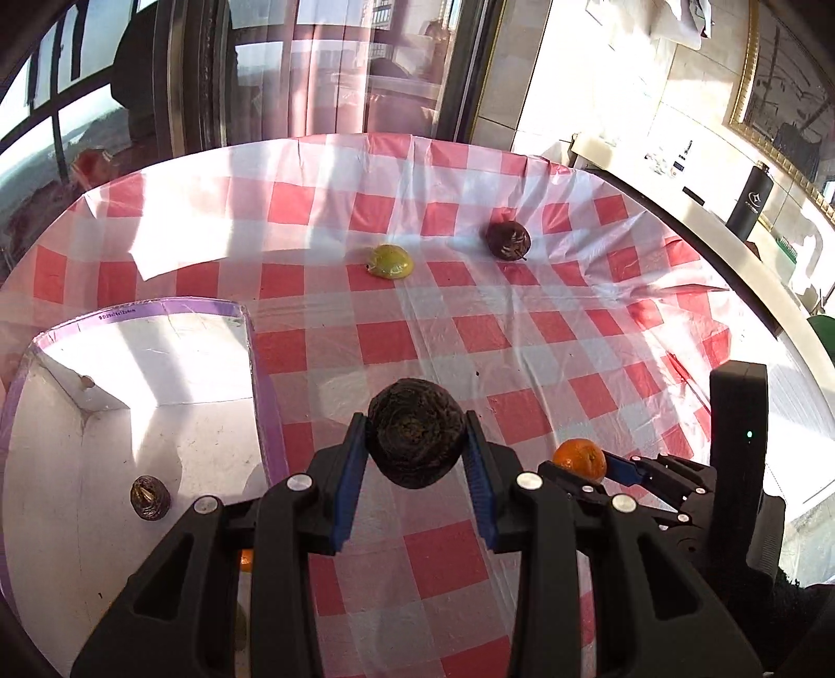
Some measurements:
**Tell me how far into the scene the yellow-green fruit seen at (390, 262) sits, measured from the camera. (Unit: cm)**
The depth is 39.7 cm.

**Edge to edge, how wide is the yellow-green fruit seen at (390, 262)? (Unit: cm)**
My estimate is 5.8 cm.

**What's the depth to the small orange mandarin seen at (578, 455)? (Unit: cm)**
18.5 cm, roughly.

**When you look at this photo, can you tell me which of the two, the small dark wrinkled fruit seen at (509, 241) or the purple-rimmed box, is positioned farther away from the camera that took it?**
The small dark wrinkled fruit, it's more distant.

